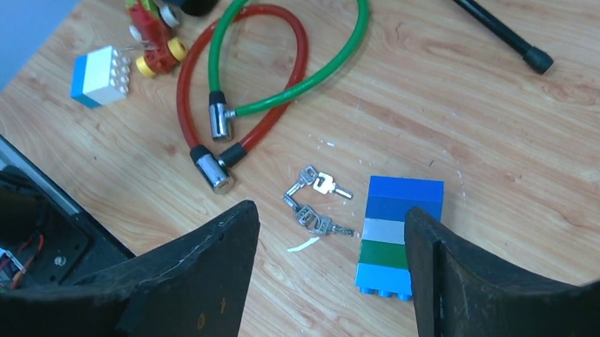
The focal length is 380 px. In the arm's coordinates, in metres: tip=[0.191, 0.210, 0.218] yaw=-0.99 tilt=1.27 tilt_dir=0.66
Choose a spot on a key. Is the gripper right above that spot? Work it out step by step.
Key: pixel (324, 185)
Spot straight below the gripper: (390, 264)
Error right in the image ≈ -0.066 m
Error up in the image ≈ 0.083 m
Image right, in the arm's axes = (cos(yaw), sin(yaw)) = (cos(-0.99), sin(-0.99)) = (0.549, -0.836)
Image up, in the arm's axes = (-sin(yaw), cos(yaw)) = (0.836, 0.549)
Move = error right × image right + error up × image up = -0.066 × (0.549, -0.836) + 0.083 × (0.836, 0.549) = (0.033, 0.101) m
Goal = tip + move = (0.191, 0.210) + (0.033, 0.101) = (0.224, 0.311) m
Length of the move = √(0.033² + 0.101²) = 0.106 m
Lined up (within 0.02 m)? 0.106 ≥ 0.02, so no
